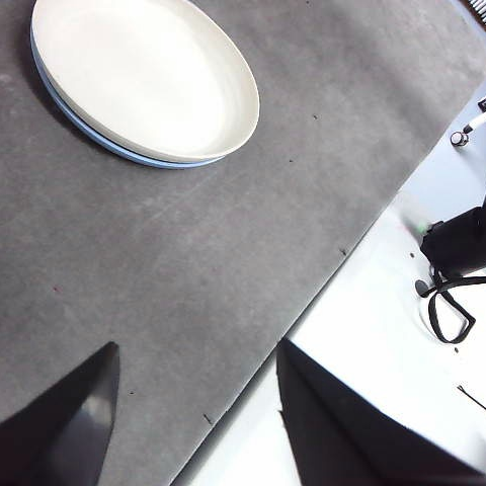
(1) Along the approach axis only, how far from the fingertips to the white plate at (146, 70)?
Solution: Approximately 13.5 inches.
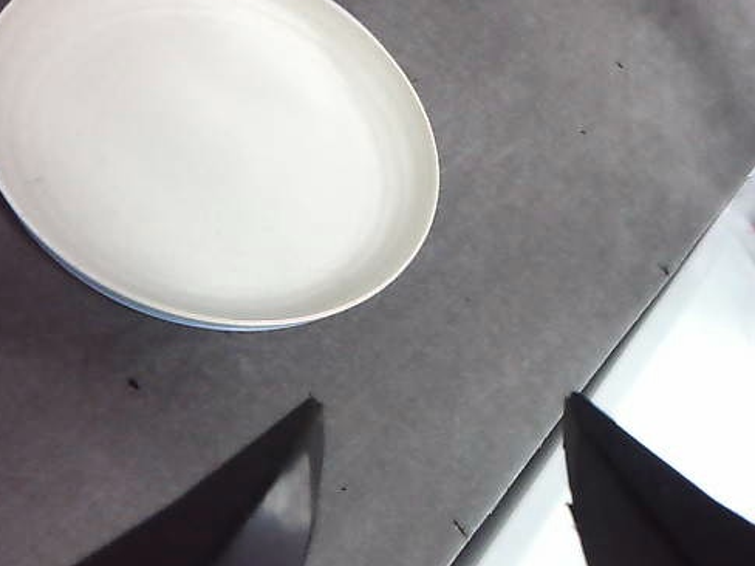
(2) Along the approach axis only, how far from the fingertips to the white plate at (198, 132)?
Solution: Approximately 9.2 inches.
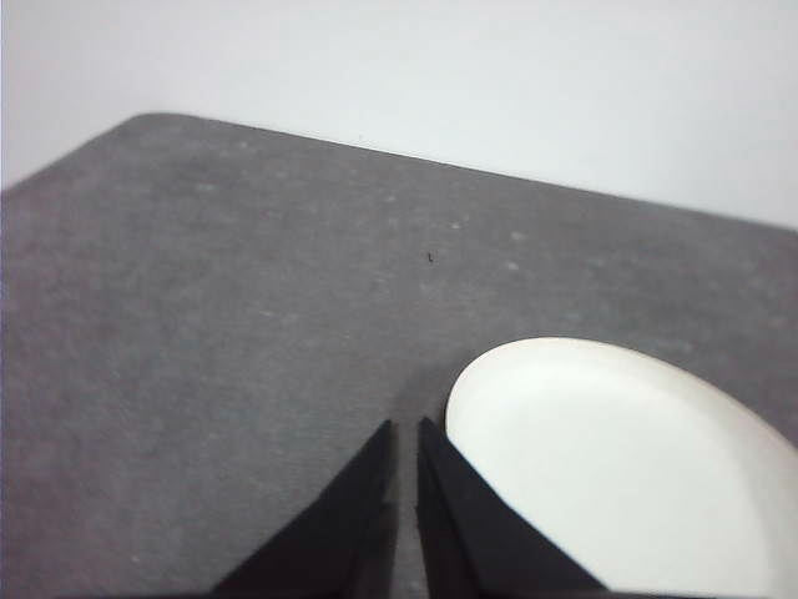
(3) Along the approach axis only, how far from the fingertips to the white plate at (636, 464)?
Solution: Approximately 6.2 inches.
